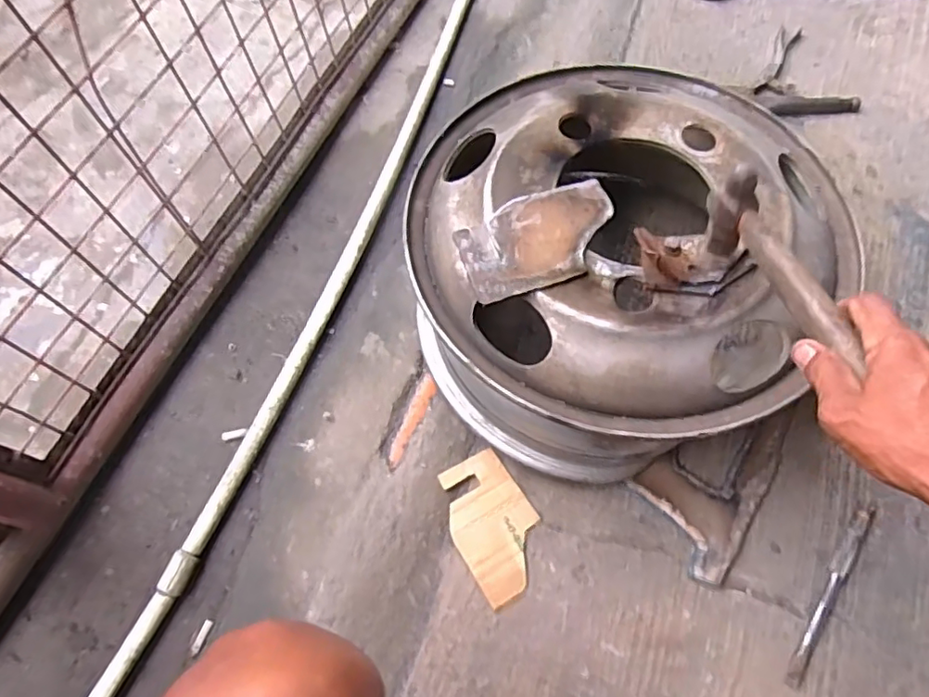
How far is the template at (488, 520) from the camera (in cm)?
63.8
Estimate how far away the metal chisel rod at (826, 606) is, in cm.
59.7
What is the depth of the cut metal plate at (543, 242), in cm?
53.2
